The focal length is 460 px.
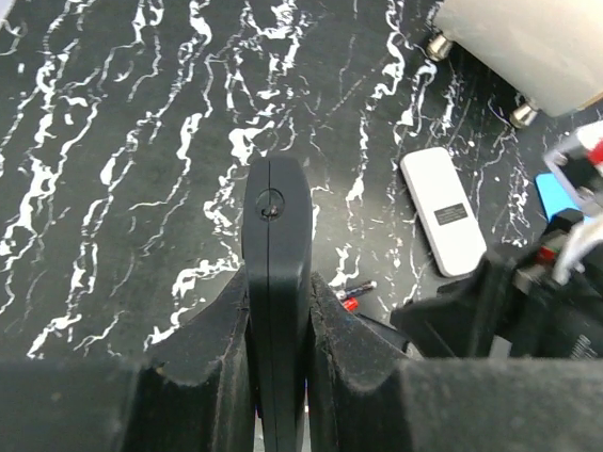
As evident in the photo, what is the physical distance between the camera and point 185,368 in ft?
0.25

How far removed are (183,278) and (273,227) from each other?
34.0 centimetres

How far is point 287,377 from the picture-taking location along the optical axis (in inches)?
4.13

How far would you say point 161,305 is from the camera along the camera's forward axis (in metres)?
0.40

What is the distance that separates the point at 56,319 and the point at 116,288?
0.05 metres

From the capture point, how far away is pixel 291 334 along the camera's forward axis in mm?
96

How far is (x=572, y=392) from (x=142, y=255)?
409 mm

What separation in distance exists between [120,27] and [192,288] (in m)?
0.28

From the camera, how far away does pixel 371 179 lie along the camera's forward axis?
48.3cm

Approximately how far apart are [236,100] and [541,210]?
358 millimetres

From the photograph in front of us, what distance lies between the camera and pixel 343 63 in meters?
0.51

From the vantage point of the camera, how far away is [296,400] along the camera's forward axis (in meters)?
0.11

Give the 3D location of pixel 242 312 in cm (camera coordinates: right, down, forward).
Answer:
(-1.4, 2.0, 10.7)

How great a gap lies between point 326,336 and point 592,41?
42.2 cm

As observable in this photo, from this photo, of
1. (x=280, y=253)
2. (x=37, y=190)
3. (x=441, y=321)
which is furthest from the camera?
(x=37, y=190)

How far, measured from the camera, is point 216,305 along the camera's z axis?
112 millimetres

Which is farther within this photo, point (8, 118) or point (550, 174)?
point (550, 174)

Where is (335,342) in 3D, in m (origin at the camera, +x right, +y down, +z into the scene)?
(0.007, 0.023, 0.090)

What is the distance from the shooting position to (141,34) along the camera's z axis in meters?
0.47

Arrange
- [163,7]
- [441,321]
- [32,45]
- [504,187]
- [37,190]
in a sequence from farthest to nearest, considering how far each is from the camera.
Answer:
[504,187] > [163,7] > [32,45] > [37,190] > [441,321]

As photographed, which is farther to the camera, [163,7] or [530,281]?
[163,7]

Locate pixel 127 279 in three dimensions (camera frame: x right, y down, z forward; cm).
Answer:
(-15.3, 4.7, 40.1)

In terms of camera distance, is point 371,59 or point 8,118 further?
point 371,59
